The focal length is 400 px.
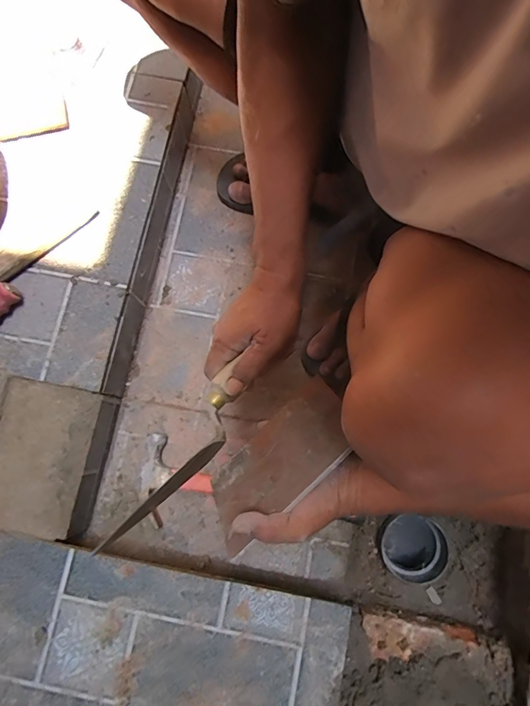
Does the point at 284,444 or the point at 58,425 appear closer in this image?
the point at 284,444

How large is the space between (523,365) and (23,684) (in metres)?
0.632

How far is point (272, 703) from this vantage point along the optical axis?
1.540ft

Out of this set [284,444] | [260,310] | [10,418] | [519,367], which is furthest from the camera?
[10,418]

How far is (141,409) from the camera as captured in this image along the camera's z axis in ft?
2.041

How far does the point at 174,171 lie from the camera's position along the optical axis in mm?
665

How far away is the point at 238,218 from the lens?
0.678 metres

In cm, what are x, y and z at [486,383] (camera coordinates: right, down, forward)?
(11.2, 1.6, 20.0)

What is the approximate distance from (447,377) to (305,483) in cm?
23.4

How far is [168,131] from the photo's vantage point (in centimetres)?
62.8

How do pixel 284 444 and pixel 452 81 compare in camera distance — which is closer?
pixel 452 81

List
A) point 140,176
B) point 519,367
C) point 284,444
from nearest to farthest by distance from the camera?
1. point 519,367
2. point 284,444
3. point 140,176

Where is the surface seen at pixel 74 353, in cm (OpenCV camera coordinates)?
(-26.0, 0.1, 55.3)

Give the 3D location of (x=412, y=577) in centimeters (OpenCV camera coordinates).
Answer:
(21.2, 32.2, 56.9)

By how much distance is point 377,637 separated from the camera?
1.673ft

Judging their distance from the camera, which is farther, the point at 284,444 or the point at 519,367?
the point at 284,444

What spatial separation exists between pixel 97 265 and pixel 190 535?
0.413m

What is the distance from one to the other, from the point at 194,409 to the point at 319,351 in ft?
0.692

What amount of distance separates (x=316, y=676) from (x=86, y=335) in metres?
0.520

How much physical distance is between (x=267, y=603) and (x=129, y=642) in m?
0.172

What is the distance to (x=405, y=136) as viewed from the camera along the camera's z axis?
27.3 centimetres

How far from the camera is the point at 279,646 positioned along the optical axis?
0.480 m

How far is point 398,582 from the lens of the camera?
0.584 meters
